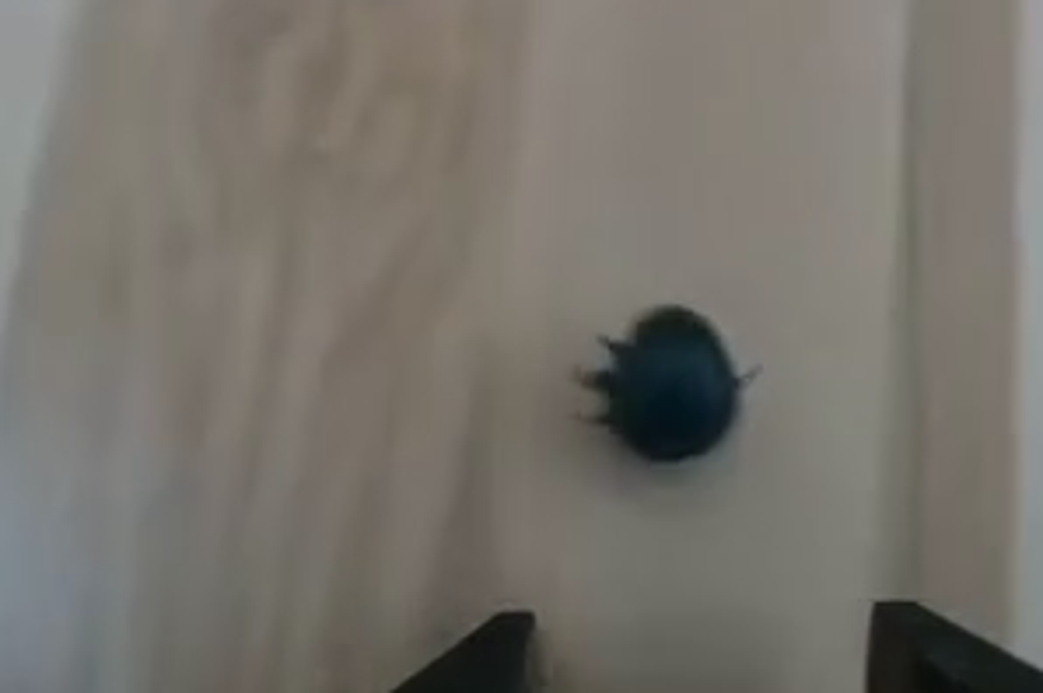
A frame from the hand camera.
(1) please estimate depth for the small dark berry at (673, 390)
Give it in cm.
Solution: 11.6 centimeters
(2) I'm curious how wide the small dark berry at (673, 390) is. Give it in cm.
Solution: 1.5 centimeters
